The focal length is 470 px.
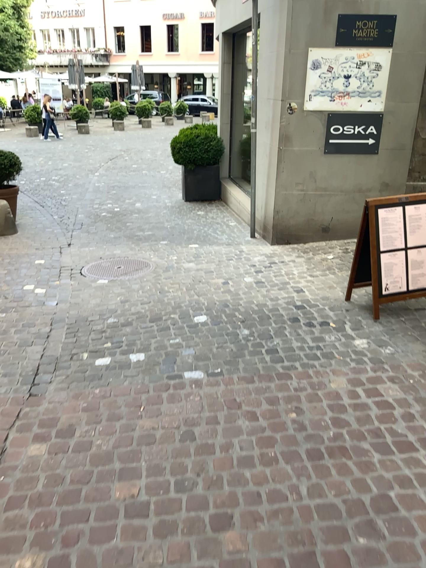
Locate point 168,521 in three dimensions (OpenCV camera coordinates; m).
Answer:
(-0.16, 0.91, 1.77)

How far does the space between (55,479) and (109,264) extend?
9.69ft

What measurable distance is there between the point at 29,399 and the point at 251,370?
1249mm

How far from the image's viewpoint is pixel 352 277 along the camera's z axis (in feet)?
11.9

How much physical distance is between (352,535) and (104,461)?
1066 millimetres

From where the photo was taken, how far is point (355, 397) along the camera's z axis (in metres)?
2.48

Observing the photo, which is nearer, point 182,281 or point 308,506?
point 308,506

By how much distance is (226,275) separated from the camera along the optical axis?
4355 mm

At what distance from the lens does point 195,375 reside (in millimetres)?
2771

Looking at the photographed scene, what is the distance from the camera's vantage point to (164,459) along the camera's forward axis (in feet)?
6.89

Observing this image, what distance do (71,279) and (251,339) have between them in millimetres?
2001

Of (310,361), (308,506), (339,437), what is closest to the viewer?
(308,506)

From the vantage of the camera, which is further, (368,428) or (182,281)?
(182,281)

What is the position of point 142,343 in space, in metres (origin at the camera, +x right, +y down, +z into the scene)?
(-0.47, 0.44, 3.16)

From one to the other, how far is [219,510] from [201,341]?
1.43 meters

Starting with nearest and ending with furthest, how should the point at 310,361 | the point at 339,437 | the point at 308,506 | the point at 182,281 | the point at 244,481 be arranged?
the point at 308,506 < the point at 244,481 < the point at 339,437 < the point at 310,361 < the point at 182,281

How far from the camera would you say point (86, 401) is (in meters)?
2.54

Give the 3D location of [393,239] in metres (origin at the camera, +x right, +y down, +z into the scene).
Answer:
(1.30, -0.27, 3.40)

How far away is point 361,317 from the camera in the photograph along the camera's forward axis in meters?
3.44

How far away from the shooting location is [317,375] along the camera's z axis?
269 cm

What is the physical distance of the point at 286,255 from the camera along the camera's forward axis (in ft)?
16.0

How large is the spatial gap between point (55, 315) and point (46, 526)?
6.65 ft

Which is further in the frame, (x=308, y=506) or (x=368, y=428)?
(x=368, y=428)
